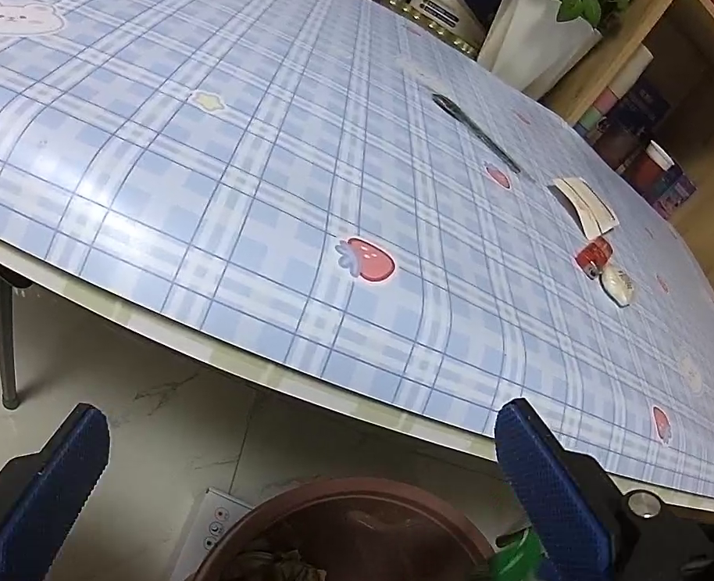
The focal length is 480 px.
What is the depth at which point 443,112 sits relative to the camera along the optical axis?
401 mm

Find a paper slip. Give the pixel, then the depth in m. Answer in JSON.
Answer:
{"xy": [583, 205], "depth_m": 0.430}

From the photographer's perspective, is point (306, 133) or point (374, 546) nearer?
point (306, 133)

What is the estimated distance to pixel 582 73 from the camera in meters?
0.686

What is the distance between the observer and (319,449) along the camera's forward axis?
71.0 centimetres

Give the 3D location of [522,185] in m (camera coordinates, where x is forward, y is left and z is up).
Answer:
(0.391, -0.144, 0.088)

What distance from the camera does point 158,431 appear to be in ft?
1.940

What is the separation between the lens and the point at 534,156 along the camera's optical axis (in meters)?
0.478

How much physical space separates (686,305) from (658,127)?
2.182ft

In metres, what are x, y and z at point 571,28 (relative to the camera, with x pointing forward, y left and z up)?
(0.599, -0.338, 0.386)

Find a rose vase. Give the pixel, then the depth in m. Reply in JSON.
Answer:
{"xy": [537, 37], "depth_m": 0.629}

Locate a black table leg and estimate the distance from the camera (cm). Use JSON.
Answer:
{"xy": [5, 337], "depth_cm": 37.5}

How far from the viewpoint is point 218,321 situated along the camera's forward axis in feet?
0.577

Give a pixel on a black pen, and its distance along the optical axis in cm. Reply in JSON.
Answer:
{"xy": [474, 130], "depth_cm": 41.0}

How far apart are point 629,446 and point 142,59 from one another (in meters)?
0.372

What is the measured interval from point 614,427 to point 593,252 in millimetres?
162

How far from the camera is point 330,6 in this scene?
46.3cm

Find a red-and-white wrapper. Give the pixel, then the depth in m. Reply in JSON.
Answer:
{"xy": [595, 256], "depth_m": 0.363}

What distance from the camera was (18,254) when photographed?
15.4 centimetres

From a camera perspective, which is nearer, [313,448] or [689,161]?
[313,448]

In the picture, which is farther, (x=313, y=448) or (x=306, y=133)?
(x=313, y=448)

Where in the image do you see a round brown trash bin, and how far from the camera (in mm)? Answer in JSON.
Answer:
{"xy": [404, 568], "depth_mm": 380}
